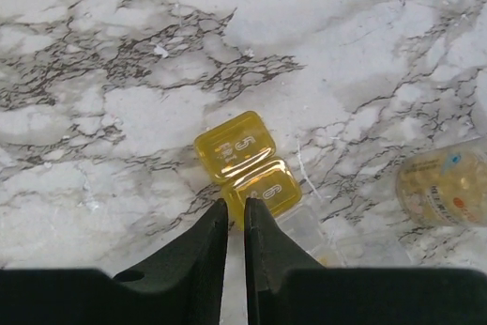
Question: Is the jar at pixel [463, 185] to your left, gripper-wise? (yes/no)
Answer: No.

Question: What's the depth of the jar at pixel [463, 185] in this frame?
Answer: The jar at pixel [463, 185] lies at roughly 19 cm from the camera.

Question: How distant is the yellow box at pixel [247, 161] from the gripper fingertips?
Answer: The distance separating the yellow box at pixel [247, 161] from the fingertips is 5 cm.

